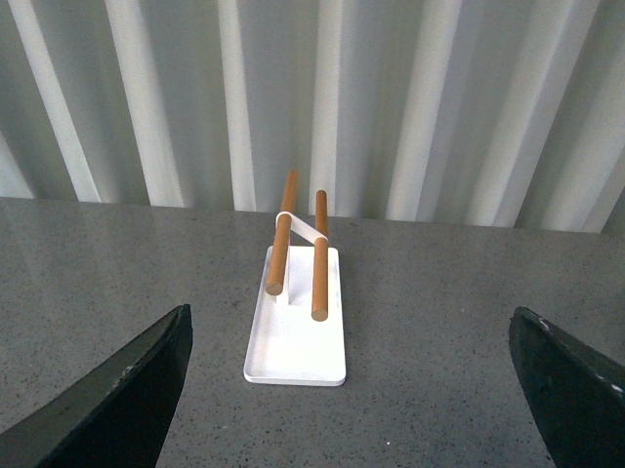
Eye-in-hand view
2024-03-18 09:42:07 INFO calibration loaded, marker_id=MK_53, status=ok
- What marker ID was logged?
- MK_53
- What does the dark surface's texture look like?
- It looks speckled, with small light flecks.
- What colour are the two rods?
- The two rods are orange-brown.
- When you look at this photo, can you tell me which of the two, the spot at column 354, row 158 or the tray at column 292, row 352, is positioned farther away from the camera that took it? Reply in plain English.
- Probably the spot at column 354, row 158.
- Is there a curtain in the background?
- Yes, a curtain hangs across the back.
